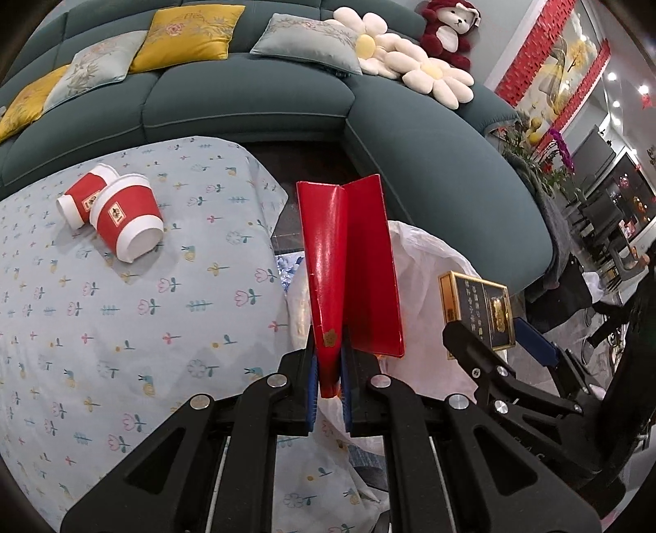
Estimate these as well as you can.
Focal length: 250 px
[request] need distance pixel (331, 258) to pixel (280, 105)
Use inches.
[reply] 30.2 inches
[request] need distance pixel (345, 79) to pixel (327, 148)
Use inches.
[reply] 14.8 inches
[request] need distance pixel (333, 438) to pixel (474, 429)
Use inches.
[reply] 6.3 inches
[request] Which is farther from the spot the photo was taken from, pixel (333, 438) or pixel (139, 264)?
[reply] pixel (139, 264)
